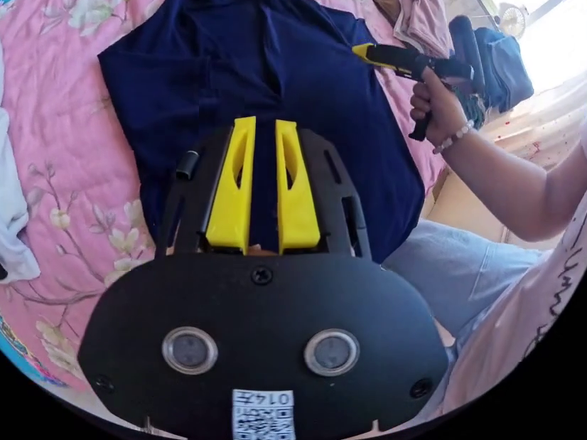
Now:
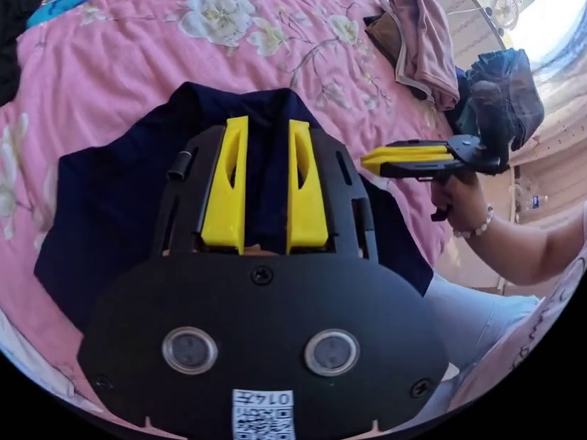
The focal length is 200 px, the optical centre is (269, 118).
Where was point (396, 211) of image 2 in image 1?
[385, 97]
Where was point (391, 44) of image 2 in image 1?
[391, 10]
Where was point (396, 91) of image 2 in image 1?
[392, 40]
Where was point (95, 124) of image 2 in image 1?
out of view
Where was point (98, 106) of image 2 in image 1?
out of view
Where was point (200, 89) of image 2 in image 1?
out of view
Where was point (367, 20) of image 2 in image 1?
out of view
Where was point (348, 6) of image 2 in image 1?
out of view
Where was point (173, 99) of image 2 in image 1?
out of view
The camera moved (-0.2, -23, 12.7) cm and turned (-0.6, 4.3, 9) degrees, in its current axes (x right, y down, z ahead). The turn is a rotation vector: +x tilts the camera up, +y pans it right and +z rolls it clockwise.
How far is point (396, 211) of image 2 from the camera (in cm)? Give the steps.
Match in image 1: (385, 97)
Lens distortion: too large to triangulate
Depth ≈ 26.1 cm
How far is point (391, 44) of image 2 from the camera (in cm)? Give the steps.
Match in image 1: (391, 10)
Lens distortion: too large to triangulate
Depth ≈ 42.5 cm
